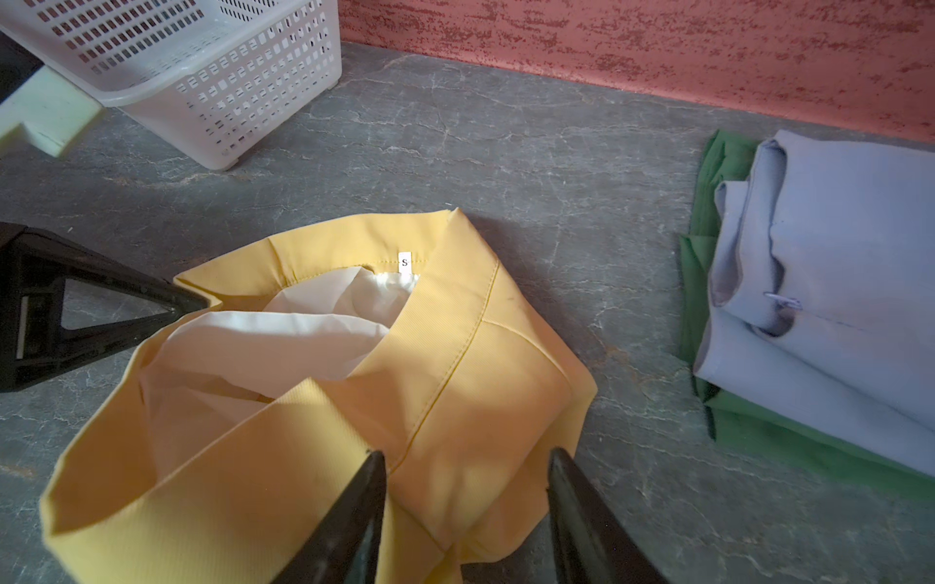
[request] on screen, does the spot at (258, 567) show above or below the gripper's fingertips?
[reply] Below
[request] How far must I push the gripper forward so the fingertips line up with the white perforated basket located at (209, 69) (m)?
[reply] Approx. 0.259 m
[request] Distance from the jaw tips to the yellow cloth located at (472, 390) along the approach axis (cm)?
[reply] Approx. 4.6 cm
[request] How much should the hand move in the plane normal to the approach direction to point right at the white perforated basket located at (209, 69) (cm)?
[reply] Left by 21.7 cm; up by 11.7 cm
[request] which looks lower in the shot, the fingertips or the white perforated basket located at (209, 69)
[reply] The fingertips
